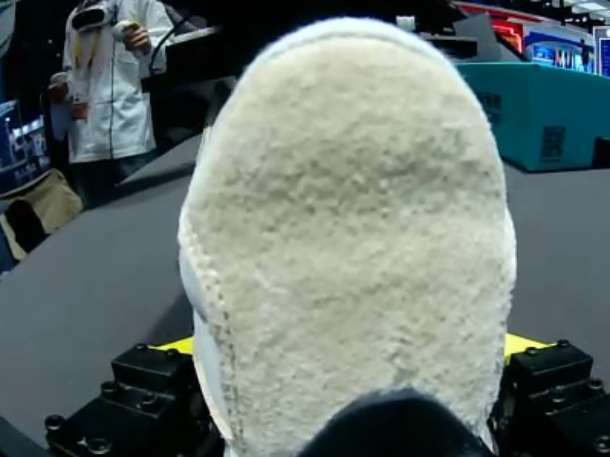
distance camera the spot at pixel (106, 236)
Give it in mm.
Roughly 308 mm
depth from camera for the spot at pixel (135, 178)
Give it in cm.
Roughly 52.5 cm
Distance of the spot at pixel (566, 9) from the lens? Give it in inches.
Roughly 148.3 in
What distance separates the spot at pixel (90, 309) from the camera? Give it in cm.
Roughly 19.3 cm
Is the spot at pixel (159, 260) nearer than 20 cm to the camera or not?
Nope
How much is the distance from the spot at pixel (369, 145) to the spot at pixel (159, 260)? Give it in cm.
Roughly 24.1 cm
